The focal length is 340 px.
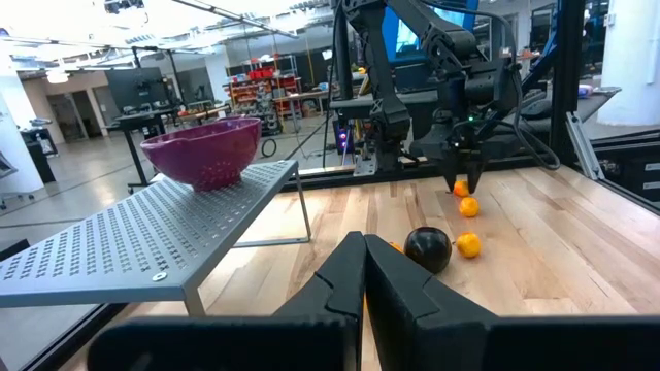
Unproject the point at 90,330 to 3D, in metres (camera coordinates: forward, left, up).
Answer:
(0.402, 0.296, -0.173)

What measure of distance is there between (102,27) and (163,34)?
2.330 feet

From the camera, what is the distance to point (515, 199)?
1.823 feet

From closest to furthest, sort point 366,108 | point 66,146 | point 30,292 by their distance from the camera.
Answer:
point 30,292
point 366,108
point 66,146

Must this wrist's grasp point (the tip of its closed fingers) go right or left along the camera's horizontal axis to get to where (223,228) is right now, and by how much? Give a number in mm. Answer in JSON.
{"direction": "left", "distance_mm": 110}

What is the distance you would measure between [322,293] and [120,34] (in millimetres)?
5182

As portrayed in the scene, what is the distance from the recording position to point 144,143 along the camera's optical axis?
0.39 meters

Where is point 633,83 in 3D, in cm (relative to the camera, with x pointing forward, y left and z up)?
(292.8, -266.3, 92.8)

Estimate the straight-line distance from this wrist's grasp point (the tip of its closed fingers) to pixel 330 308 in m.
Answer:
0.05

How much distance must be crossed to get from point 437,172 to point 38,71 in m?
5.50

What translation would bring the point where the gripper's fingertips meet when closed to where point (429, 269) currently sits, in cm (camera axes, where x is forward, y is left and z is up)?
(29.4, -10.7, -7.9)

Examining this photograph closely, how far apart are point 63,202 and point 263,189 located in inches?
154.57

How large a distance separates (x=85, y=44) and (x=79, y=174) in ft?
5.36

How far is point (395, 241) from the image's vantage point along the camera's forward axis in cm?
49.6

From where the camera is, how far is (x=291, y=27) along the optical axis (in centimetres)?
426.7

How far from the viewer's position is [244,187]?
42.0 cm

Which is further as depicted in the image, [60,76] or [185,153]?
[60,76]

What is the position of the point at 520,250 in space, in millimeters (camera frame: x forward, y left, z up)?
(430, -242, -81)

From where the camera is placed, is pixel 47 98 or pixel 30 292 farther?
pixel 47 98

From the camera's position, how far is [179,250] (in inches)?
10.78

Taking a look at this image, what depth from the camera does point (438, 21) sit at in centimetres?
51.4

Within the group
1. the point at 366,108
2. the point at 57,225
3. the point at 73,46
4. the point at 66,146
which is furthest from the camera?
the point at 66,146

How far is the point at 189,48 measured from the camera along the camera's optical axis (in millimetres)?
4229

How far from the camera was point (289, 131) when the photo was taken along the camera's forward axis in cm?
436.8

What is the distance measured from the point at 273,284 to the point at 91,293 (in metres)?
0.24

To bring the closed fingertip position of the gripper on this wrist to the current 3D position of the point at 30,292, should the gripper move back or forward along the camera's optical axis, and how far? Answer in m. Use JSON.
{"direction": "forward", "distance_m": 0.134}

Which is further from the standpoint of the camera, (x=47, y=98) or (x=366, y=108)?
(x=47, y=98)
